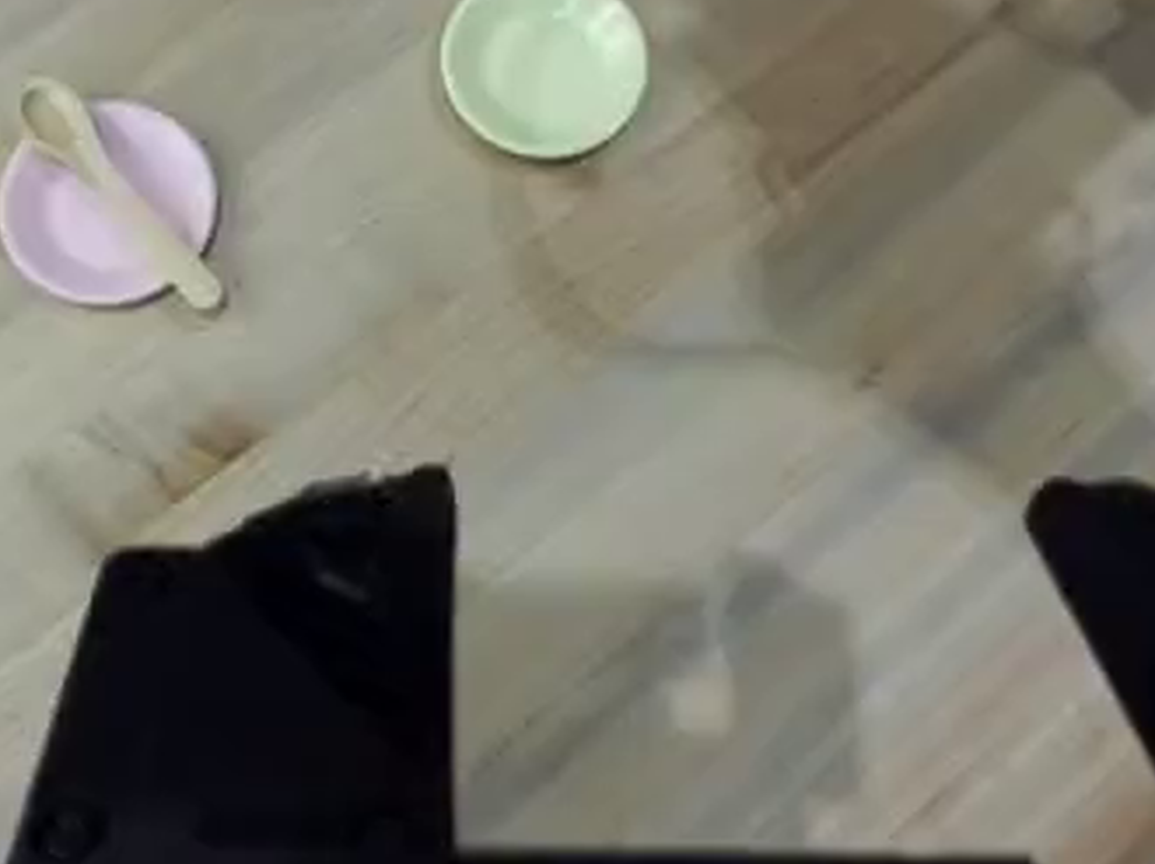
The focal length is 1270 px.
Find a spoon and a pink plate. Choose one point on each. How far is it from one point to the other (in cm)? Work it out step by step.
Spoon: pixel (54, 110), depth ≈ 47.0 cm
Pink plate: pixel (68, 250), depth ≈ 47.0 cm
Offset in the image plane ≈ 5.2 cm
Depth offset = 47.0 - 47.0 = 0.0 cm
Total distance = √(offset in the image plane² + depth offset²) = √(5.2² + 0.0²) = 5.2 cm
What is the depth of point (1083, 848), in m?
0.447
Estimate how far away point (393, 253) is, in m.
0.480
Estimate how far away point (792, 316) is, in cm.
48.2
